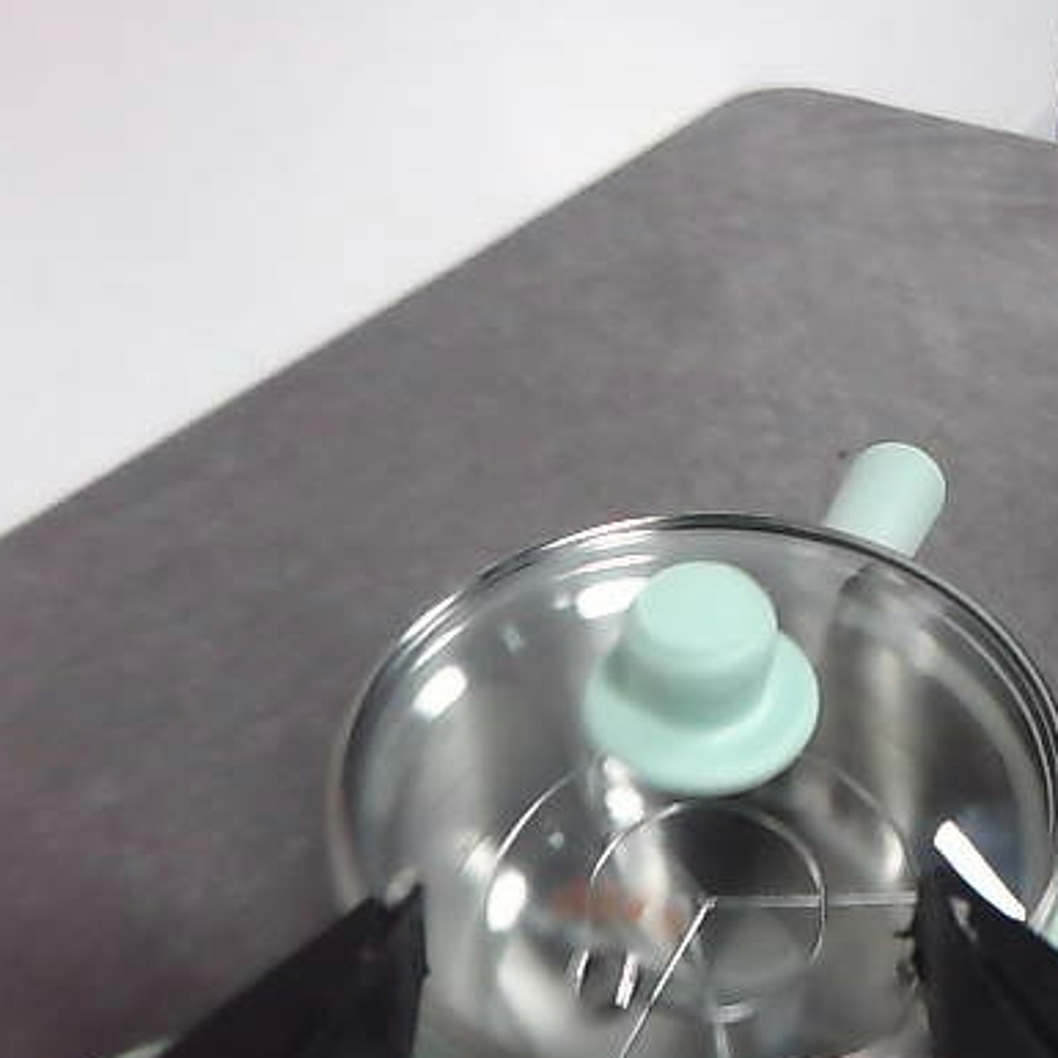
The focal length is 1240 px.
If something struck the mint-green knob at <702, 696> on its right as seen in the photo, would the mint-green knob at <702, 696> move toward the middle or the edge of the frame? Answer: The middle
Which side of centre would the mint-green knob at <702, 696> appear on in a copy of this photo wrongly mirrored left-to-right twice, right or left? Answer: Right
